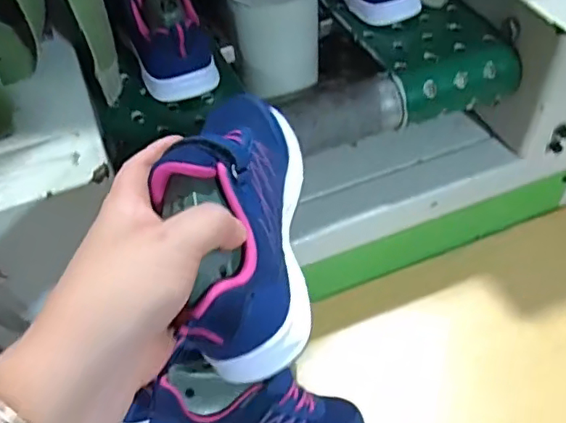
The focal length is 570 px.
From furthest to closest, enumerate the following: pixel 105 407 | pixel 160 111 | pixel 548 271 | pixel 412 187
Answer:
1. pixel 548 271
2. pixel 412 187
3. pixel 160 111
4. pixel 105 407

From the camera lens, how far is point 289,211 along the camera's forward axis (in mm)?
399

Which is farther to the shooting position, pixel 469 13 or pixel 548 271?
pixel 548 271

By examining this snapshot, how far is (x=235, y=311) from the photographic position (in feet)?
0.973

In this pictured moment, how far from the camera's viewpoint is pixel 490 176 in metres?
0.645

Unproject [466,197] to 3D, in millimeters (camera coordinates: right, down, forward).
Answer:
(208, -16, 650)

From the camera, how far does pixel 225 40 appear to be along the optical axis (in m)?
0.639

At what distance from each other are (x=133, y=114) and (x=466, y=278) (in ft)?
1.417

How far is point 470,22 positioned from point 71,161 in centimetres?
43.9

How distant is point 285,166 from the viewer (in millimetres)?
403

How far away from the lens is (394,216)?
2.041 ft

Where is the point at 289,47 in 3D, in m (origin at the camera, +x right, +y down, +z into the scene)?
(0.007, -0.175, 0.613)

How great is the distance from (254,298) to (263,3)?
1.222 feet

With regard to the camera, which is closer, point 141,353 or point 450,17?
point 141,353

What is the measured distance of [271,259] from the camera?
0.327 m

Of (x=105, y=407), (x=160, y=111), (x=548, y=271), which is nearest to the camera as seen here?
(x=105, y=407)

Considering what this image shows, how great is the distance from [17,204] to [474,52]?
0.454 m

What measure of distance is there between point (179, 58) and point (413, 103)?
231 mm

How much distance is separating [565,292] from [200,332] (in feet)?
1.794

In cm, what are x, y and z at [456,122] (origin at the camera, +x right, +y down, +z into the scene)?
(20.7, -10.7, 68.5)

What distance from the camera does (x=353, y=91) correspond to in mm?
565

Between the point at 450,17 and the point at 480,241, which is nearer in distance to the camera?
the point at 450,17

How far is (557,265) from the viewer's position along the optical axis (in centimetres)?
70.1
